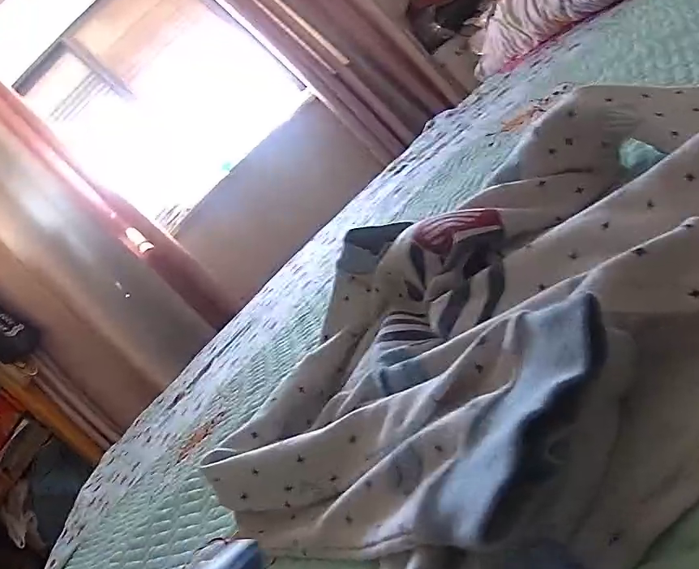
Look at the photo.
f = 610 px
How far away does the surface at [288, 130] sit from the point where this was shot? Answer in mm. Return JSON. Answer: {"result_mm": 2524}
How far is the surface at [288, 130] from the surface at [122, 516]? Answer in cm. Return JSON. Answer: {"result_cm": 202.5}
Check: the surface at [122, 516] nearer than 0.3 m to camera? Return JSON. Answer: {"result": false}
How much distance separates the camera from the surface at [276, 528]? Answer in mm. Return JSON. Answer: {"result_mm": 306}
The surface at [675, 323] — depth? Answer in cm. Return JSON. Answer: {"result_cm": 16.7}
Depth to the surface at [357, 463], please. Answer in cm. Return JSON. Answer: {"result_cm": 28.2}
